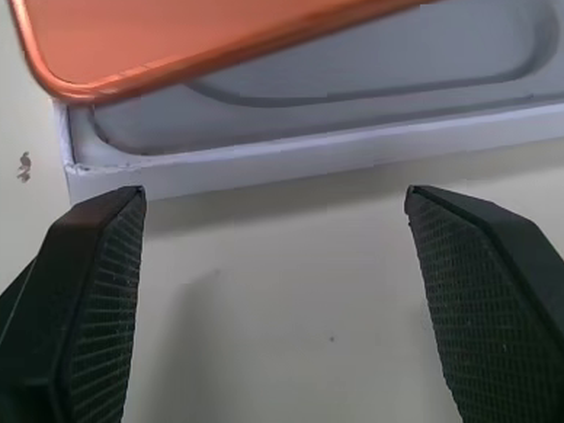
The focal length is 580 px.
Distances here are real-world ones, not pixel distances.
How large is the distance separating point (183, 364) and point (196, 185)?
0.040m

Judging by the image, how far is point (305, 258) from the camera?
13.3 cm

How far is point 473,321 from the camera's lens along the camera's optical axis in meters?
0.080

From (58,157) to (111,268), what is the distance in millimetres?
64

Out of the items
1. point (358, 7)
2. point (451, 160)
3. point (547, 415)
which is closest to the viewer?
point (547, 415)

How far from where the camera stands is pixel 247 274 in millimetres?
129

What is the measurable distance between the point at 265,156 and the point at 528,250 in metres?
0.070

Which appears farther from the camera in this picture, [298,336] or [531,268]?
[298,336]

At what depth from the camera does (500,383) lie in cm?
7.4

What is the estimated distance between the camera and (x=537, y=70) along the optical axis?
181 millimetres

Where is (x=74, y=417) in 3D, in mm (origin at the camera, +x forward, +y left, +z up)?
(60, 22, -22)

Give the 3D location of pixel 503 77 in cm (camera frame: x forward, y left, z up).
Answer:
(17.5, -6.6, 4.0)

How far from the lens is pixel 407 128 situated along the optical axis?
0.476ft

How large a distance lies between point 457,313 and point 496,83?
0.109 meters

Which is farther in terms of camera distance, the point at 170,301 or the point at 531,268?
the point at 170,301

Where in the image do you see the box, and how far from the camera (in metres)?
[378,131], 0.142 metres

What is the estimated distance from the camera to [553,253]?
0.075 metres

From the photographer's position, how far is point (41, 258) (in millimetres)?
69
